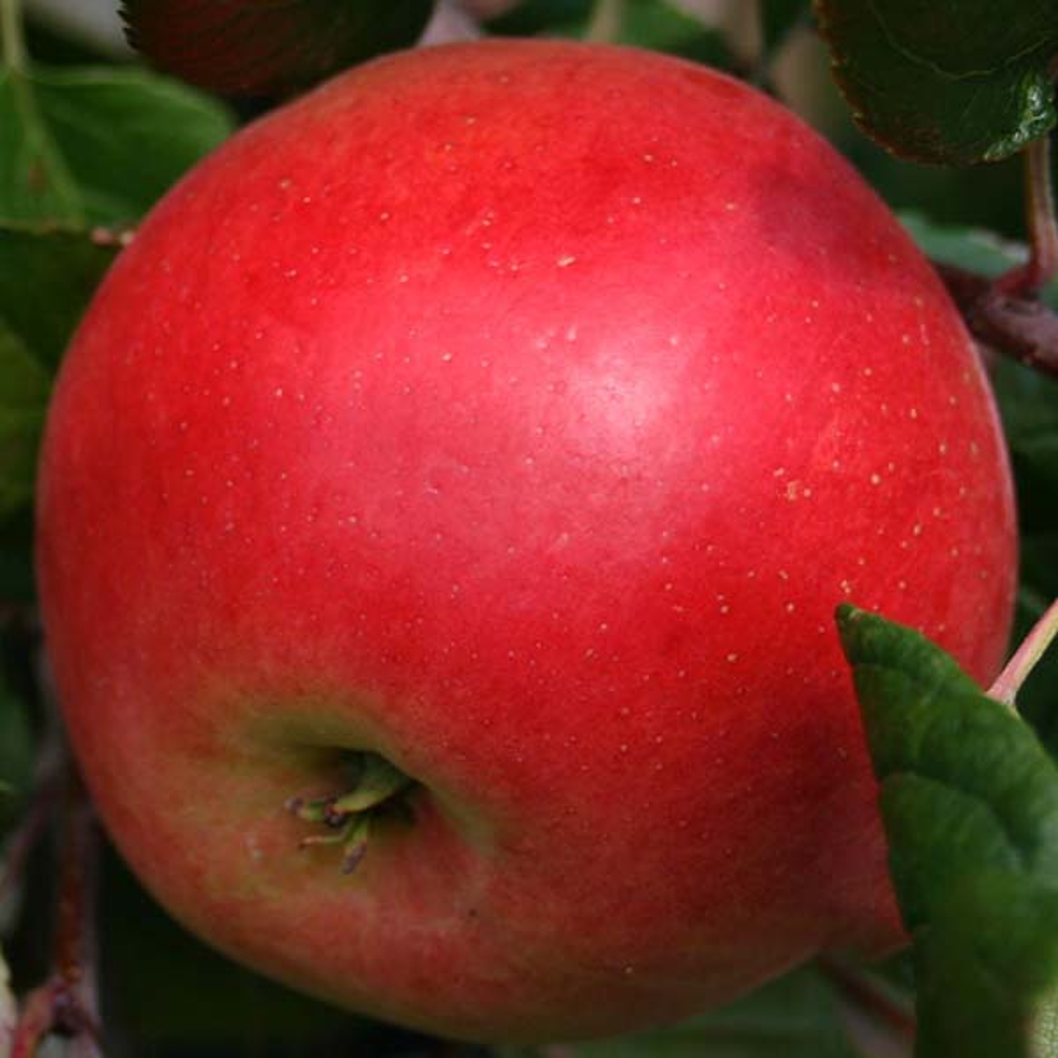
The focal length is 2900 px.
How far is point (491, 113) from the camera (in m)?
0.23
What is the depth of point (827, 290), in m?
0.22
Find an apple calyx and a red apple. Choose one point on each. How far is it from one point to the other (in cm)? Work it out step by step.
Apple calyx: pixel (351, 808), depth ≈ 22.9 cm
Red apple: pixel (514, 536), depth ≈ 21.2 cm
Difference across the image ≈ 2.5 cm
Depth difference = 22.9 − 21.2 = 1.7 cm
Total distance = √(difference across the image² + depth difference²) = √(2.5² + 1.7²) = 3.0 cm
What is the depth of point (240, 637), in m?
0.22
